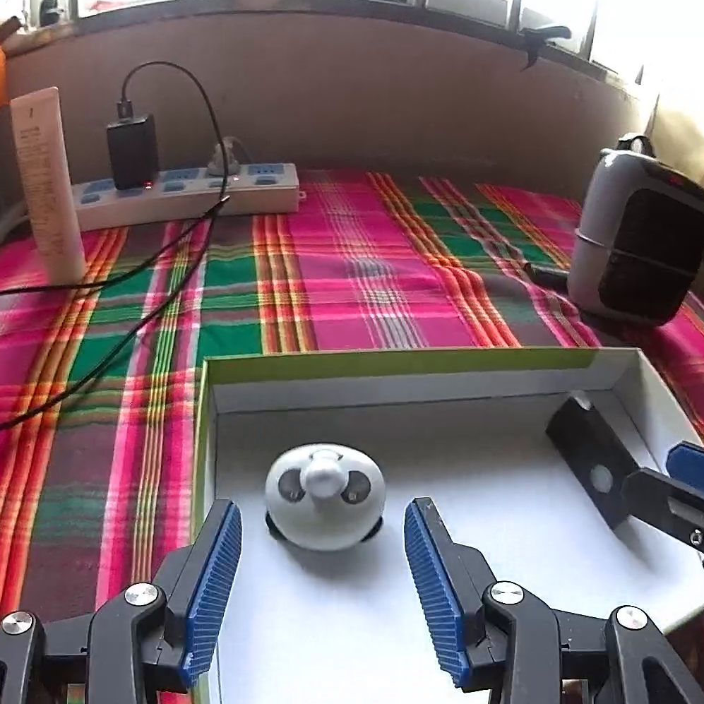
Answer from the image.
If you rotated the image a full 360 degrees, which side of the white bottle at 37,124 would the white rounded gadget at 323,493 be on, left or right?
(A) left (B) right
B
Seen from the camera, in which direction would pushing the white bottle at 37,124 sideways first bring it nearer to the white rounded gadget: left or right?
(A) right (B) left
A
